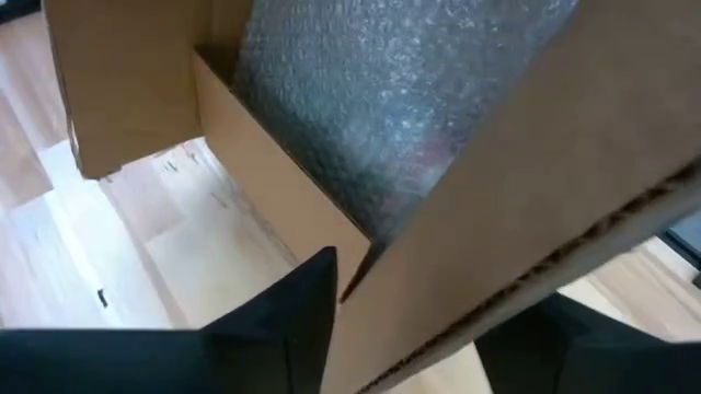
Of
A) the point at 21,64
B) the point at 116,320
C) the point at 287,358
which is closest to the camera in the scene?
the point at 287,358

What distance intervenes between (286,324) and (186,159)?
0.348 m

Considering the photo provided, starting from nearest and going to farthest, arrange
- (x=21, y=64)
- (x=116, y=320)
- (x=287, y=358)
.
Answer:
(x=287, y=358) → (x=116, y=320) → (x=21, y=64)

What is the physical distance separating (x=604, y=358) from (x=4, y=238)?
0.439 metres

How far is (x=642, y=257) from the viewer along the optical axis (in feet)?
1.140

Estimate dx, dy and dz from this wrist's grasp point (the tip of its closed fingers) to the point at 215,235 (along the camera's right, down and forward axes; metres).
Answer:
(-0.139, 0.014, 0.219)

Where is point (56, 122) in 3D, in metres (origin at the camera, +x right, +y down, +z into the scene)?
(-0.317, -0.084, 0.373)

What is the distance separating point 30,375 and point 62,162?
413 mm

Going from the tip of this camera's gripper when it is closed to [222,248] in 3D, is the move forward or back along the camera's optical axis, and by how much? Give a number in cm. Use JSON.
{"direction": "forward", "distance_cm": 21.4}

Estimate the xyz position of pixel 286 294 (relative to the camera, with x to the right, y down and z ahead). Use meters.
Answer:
(-0.013, 0.019, 0.071)

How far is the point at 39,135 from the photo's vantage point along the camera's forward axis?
0.365m

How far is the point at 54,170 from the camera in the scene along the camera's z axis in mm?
348

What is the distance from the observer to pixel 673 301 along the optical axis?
0.330 metres

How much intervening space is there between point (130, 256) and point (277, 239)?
13.1 centimetres

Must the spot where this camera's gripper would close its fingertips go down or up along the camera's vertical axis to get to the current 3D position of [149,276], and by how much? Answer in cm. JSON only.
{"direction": "down", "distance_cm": 4.7}

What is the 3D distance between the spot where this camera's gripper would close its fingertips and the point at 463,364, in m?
0.234

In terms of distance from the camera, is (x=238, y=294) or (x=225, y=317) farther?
(x=238, y=294)

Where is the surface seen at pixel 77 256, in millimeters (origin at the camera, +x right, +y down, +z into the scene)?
(-246, 50, 312)

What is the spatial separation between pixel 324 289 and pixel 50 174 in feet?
1.291

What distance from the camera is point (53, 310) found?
0.956ft

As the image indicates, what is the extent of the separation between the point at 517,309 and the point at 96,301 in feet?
1.130

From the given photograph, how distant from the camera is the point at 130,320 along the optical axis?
11.51 inches

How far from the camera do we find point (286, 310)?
0.065 meters

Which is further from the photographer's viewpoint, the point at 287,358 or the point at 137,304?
the point at 137,304

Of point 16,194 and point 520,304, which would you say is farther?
point 16,194

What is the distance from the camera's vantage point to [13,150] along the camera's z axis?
1.164 ft

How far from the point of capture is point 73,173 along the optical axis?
1.142ft
